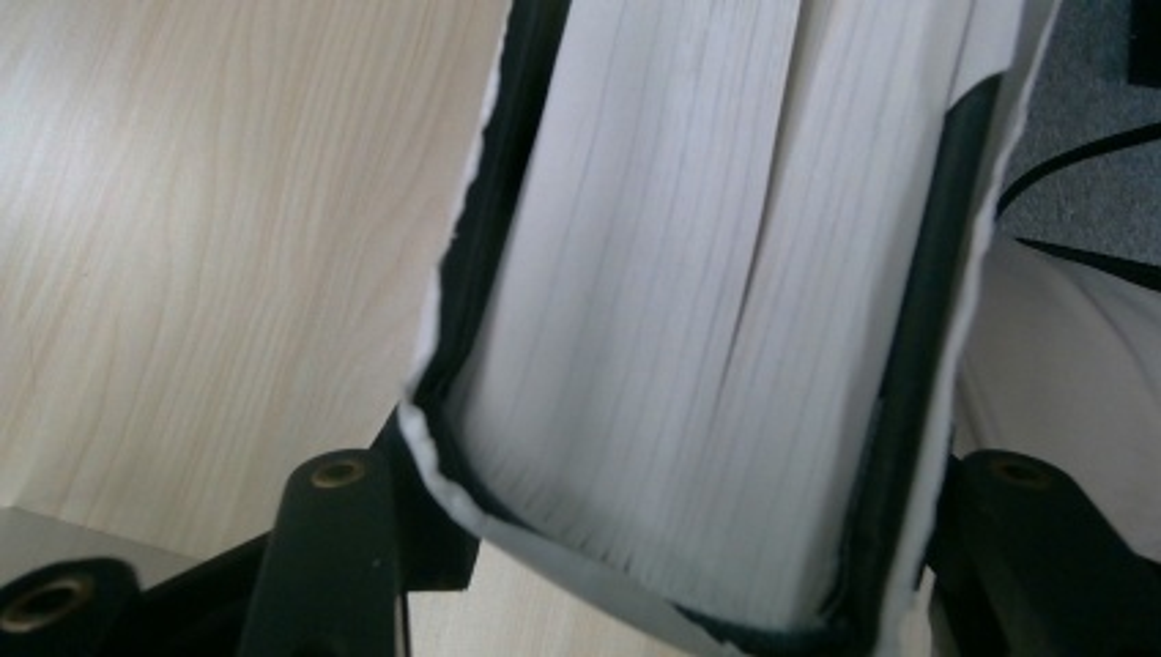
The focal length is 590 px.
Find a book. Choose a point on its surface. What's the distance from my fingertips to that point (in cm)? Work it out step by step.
Where the fingertips would meet: at (635, 362), depth ≈ 11.2 cm
Book: at (674, 403), depth ≈ 6.8 cm
Forward = object depth − fingertip depth = 6.8 − 11.2 = -4.4 cm
Right of the fingertips ≈ 0.0 cm
Down from the fingertips ≈ 0.2 cm
Distance = √(forward² + right² + down²) = √((-4.4)² + 0.0² + 0.2²) = 4.4 cm
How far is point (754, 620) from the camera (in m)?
0.066
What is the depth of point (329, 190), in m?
0.291
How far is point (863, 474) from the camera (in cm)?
6.8
